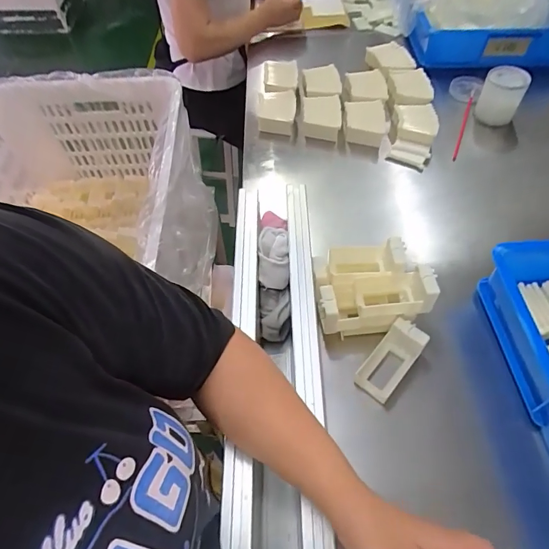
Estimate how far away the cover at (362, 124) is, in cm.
88.1
